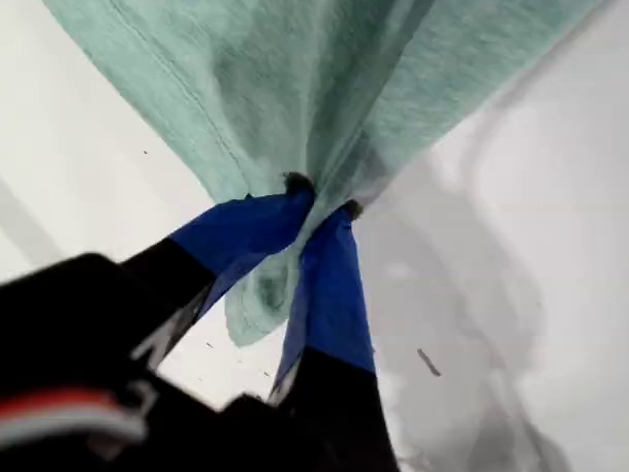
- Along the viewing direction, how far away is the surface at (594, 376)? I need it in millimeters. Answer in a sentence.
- In this image, the depth of the surface at (594, 376) is roughly 184 millimeters.
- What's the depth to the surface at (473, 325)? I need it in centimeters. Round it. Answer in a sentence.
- In this image, the depth of the surface at (473, 325) is roughly 19 centimeters.
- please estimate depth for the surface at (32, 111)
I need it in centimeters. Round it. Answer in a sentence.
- The distance from the camera to the surface at (32, 111) is 21 centimeters.
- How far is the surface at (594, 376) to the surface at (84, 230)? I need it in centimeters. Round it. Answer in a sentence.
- The segment joining the surface at (594, 376) and the surface at (84, 230) has a length of 23 centimeters.
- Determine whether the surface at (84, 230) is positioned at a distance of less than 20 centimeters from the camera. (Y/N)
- N
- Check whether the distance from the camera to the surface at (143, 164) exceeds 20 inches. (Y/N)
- N
